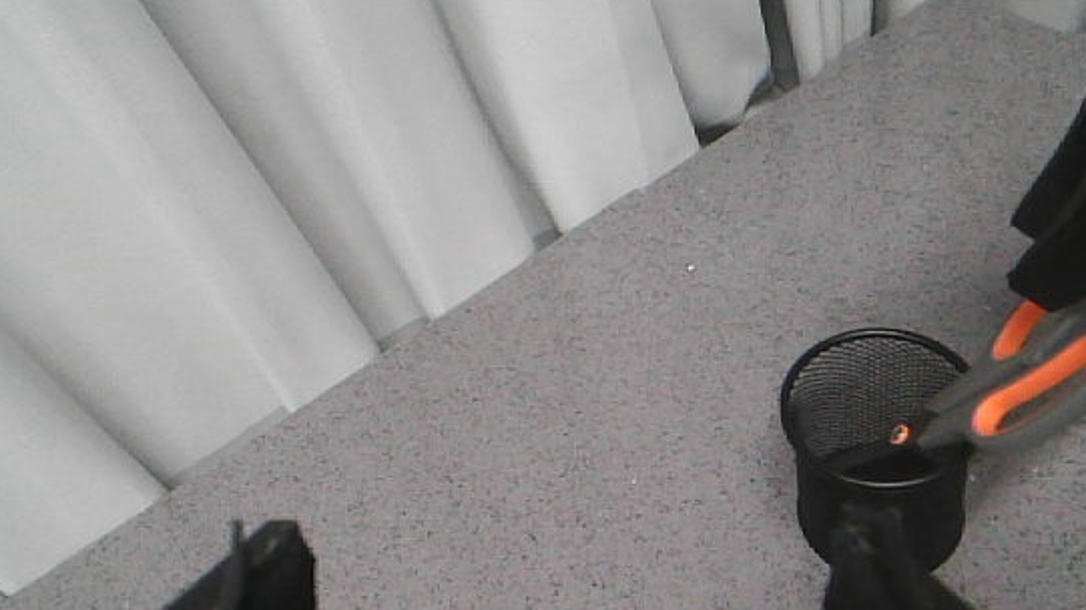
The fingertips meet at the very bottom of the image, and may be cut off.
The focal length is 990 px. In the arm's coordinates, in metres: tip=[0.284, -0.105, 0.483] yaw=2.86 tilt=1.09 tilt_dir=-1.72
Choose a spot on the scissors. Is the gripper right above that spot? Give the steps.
Scissors: pixel (1048, 364)
Spot straight below the gripper: below the image
Error right in the image ≈ 0.142 m
Error up in the image ≈ 0.197 m
Image right, in the arm's axes = (cos(yaw), sin(yaw)) = (cos(2.86), sin(2.86)) = (-0.961, 0.278)
Image up, in the arm's axes = (-sin(yaw), cos(yaw)) = (-0.278, -0.961)
Move = error right * image right + error up * image up = 0.142 * (-0.961, 0.278) + 0.197 * (-0.278, -0.961) = (-0.191, -0.150) m
Target = tip + move = (0.284, -0.105) + (-0.191, -0.150) = (0.093, -0.255) m
Length of the move = sqrt((-0.191)^2 + (-0.150)^2) = 0.243 m
Lined up (within 0.02 m)? 0.243 >= 0.02, so no
